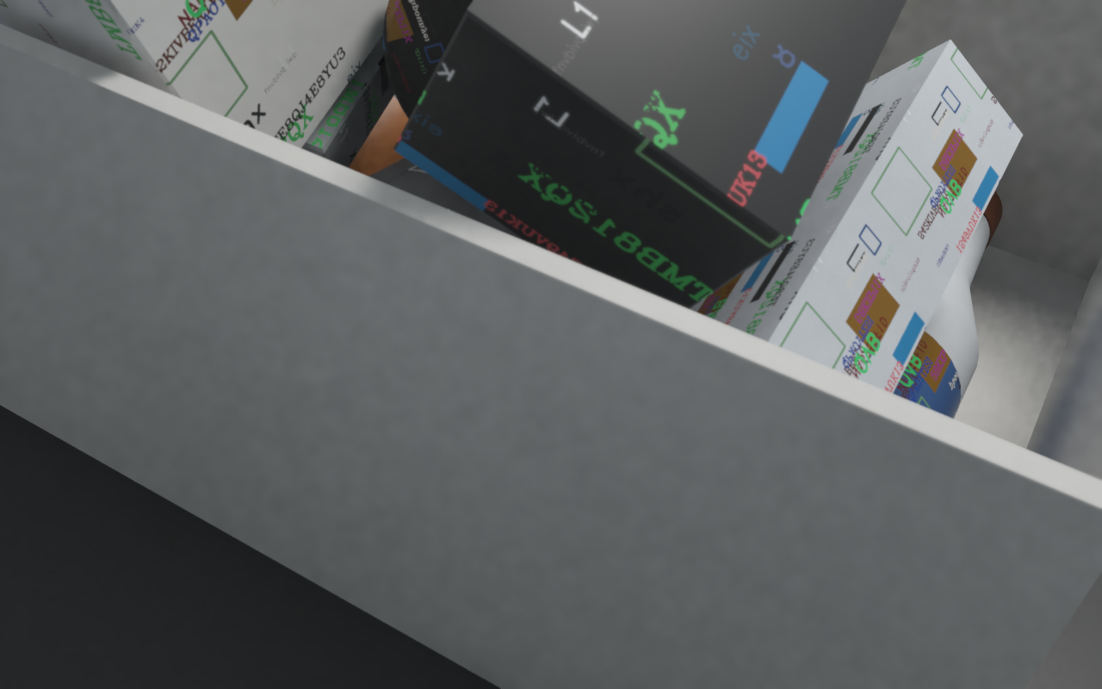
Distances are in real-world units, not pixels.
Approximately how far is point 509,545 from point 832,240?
11.7 cm

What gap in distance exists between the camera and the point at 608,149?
9.72 inches

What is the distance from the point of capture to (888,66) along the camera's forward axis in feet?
1.600

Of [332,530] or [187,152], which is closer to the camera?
[187,152]

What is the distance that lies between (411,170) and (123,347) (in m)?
0.101

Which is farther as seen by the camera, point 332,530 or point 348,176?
point 332,530

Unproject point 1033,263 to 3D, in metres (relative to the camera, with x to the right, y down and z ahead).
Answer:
(0.210, -0.035, 0.507)

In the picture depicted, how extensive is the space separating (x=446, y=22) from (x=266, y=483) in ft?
0.481

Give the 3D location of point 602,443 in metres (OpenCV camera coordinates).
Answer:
(0.011, 0.022, 0.256)

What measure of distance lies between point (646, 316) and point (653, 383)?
17 millimetres

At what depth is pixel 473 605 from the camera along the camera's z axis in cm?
33.1

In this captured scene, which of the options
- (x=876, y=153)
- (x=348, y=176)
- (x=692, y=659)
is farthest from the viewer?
(x=876, y=153)

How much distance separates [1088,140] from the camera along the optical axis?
18.23 inches

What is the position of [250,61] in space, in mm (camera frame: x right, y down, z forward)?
(-79, -75, 308)

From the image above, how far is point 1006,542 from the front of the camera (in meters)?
0.212

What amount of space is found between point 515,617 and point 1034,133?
0.990 ft

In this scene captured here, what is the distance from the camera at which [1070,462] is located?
0.263 m

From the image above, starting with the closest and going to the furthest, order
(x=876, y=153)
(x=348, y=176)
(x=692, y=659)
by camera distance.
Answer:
(x=348, y=176)
(x=692, y=659)
(x=876, y=153)

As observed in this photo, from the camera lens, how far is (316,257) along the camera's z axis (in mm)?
268

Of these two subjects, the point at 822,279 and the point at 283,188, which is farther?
the point at 822,279

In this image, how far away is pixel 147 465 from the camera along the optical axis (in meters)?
0.388

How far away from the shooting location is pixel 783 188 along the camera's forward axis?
0.248m

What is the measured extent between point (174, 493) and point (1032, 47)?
0.360 m
